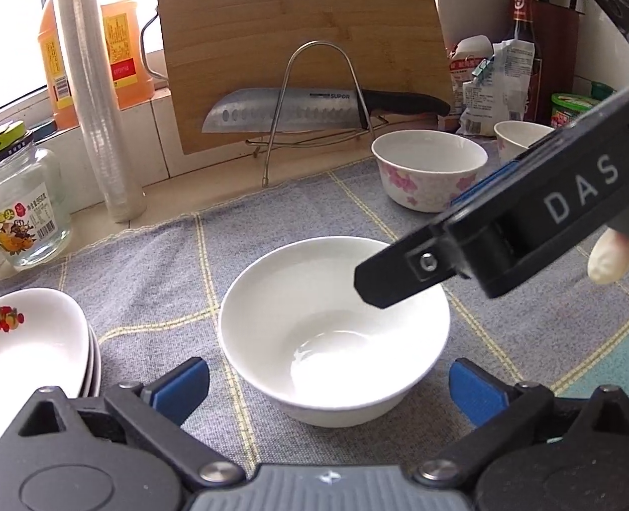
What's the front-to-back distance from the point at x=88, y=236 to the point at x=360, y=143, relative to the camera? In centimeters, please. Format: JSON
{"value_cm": 11.4}
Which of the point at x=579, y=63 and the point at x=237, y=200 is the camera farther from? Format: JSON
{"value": "point at x=579, y=63"}
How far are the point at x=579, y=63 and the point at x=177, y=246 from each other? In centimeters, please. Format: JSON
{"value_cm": 69.5}
